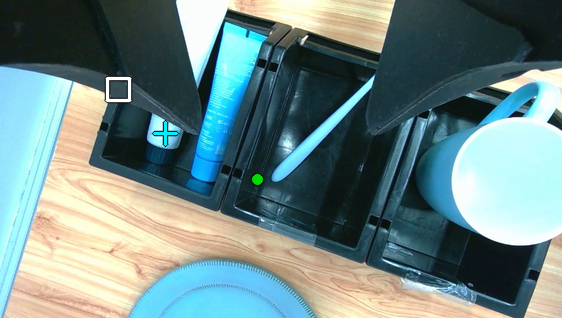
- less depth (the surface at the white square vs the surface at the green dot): the surface at the white square
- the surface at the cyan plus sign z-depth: 0.277 meters
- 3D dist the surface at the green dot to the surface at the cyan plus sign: 0.101 meters
